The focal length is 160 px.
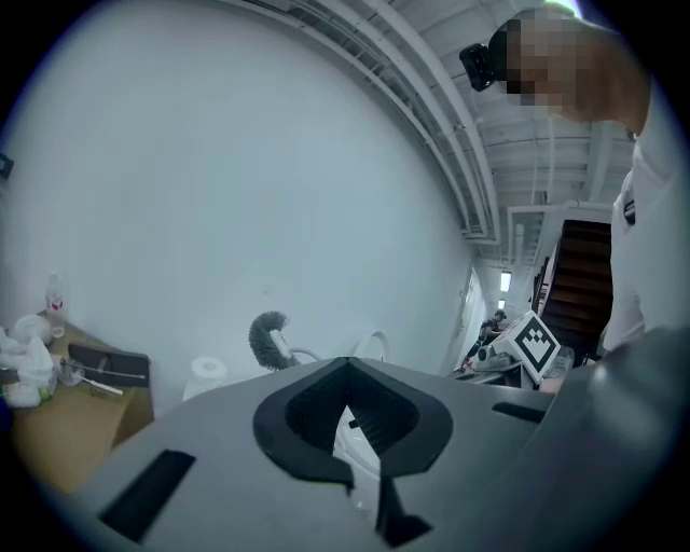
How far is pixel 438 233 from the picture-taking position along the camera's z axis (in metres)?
1.509

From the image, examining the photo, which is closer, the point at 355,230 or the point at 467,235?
the point at 355,230

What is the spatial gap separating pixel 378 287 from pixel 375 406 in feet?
3.165

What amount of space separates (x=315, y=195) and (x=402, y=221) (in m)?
0.689

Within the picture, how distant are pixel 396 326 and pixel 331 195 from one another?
1.004m

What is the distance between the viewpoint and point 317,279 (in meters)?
0.757

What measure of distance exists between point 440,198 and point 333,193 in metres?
1.375

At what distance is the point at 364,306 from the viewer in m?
0.960

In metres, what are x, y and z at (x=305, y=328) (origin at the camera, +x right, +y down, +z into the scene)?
(-0.191, 0.246, 0.742)

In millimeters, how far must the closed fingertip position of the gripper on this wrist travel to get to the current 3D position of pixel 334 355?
847

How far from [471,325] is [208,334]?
4.314m

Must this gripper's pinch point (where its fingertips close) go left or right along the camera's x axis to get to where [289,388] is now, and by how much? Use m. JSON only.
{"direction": "left", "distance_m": 0.035}

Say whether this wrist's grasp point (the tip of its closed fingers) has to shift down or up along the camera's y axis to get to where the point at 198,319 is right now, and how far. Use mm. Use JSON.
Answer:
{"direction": "down", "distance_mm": 106}

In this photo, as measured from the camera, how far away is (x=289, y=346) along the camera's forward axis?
0.700m

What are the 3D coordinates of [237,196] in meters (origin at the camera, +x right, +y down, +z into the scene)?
(-0.409, -0.303, 0.515)

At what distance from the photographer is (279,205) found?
61.7 cm

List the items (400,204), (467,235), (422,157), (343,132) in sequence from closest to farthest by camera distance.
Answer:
(343,132) → (400,204) → (422,157) → (467,235)

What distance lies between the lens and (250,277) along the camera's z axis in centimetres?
58.1

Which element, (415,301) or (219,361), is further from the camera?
(415,301)

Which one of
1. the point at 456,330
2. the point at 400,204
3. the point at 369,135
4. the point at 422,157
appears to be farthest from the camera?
the point at 456,330

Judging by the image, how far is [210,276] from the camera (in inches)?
19.36

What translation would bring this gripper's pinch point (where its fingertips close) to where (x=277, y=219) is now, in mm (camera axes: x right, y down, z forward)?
(-288, -289, 510)

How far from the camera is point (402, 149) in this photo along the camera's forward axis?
1.062 m

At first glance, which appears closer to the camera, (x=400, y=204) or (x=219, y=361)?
(x=219, y=361)

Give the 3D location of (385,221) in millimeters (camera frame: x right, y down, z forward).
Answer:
(254, -356, 1003)

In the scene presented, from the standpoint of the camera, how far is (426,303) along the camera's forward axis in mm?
1475

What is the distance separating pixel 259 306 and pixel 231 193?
0.455 meters
